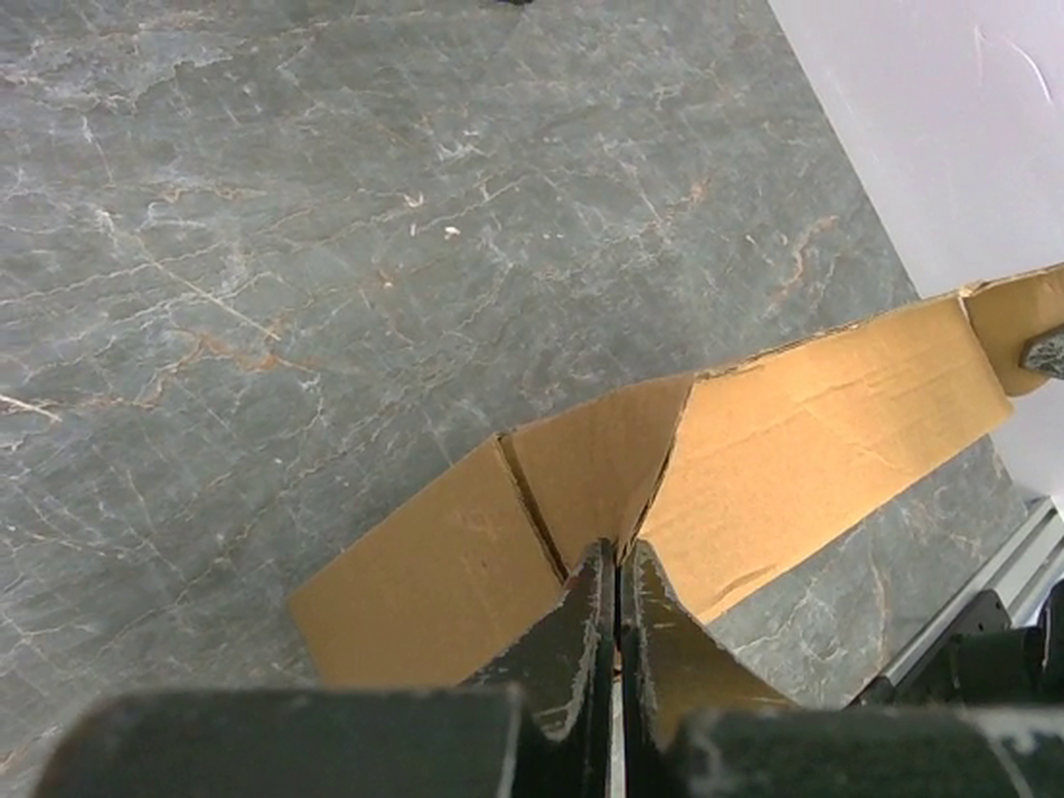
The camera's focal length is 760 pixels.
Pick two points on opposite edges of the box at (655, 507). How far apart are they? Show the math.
Real size ~ 30.8 cm
Endpoints: (294, 613), (1008, 404)
Apparent size = sqrt((1008 - 294)**2 + (613 - 404)**2) = 744 px
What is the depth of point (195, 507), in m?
0.29
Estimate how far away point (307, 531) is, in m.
0.31
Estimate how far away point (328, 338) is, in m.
0.34
